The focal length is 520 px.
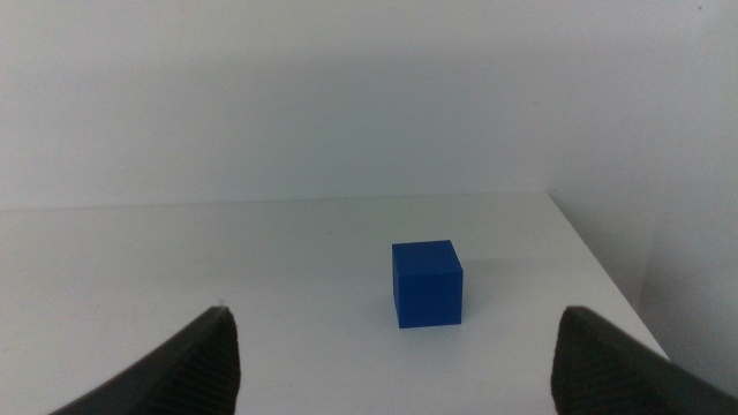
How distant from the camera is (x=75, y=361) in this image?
1.279 feet

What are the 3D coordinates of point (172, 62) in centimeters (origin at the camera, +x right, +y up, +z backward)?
(-22.4, 16.3, -59.7)

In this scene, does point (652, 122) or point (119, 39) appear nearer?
point (119, 39)

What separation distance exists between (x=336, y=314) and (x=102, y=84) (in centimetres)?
40.0

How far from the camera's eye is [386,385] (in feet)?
1.20

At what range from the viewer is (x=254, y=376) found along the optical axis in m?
0.38

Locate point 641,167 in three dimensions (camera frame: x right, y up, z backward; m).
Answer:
(0.339, 0.048, -0.654)

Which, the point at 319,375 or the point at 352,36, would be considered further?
the point at 352,36

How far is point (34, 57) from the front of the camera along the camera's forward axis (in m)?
0.59

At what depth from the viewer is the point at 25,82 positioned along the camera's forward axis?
60.5 cm

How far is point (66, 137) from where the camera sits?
2.082 ft

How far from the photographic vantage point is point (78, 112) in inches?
24.44

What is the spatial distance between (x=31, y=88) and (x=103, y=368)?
0.39 meters

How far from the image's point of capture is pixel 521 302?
0.45 meters

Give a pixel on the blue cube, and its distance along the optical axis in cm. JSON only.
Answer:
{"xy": [427, 283], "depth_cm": 39.3}

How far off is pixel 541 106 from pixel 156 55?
1.473 feet

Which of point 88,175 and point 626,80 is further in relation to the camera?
point 88,175

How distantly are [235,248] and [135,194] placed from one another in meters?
0.20
